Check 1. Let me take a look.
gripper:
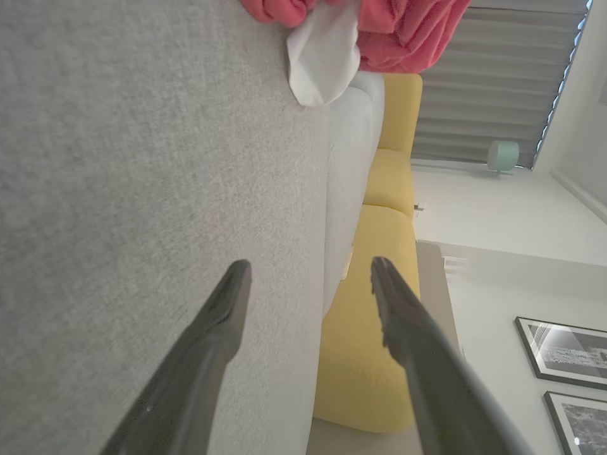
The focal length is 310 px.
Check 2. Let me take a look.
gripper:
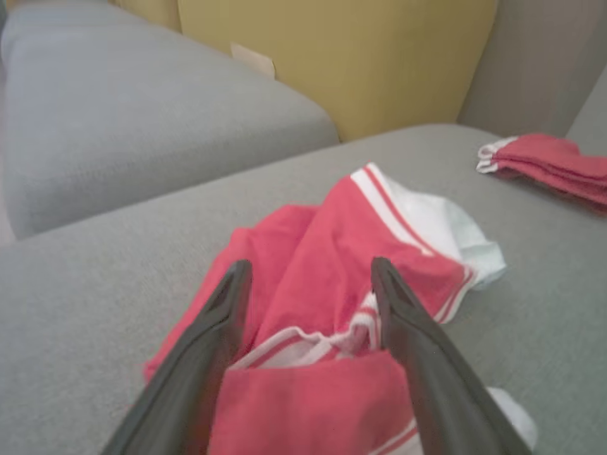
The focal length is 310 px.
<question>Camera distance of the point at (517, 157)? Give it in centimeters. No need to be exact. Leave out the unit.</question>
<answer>34</answer>
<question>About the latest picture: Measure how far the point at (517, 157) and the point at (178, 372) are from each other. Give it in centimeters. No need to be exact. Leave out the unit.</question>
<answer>40</answer>
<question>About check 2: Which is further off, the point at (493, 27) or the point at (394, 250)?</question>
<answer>point at (493, 27)</answer>
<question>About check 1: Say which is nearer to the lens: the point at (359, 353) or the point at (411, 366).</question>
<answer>point at (411, 366)</answer>
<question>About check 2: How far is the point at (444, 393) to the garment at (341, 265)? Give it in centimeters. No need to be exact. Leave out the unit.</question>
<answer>10</answer>
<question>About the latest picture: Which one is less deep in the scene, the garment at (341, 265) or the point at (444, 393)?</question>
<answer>point at (444, 393)</answer>
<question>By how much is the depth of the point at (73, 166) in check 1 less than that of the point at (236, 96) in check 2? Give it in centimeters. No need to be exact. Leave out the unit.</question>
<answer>51</answer>
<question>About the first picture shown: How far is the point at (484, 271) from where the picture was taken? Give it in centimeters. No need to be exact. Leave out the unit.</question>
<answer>204</answer>
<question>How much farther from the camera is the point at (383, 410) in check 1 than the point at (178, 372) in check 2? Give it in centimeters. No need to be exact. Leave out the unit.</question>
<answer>82</answer>
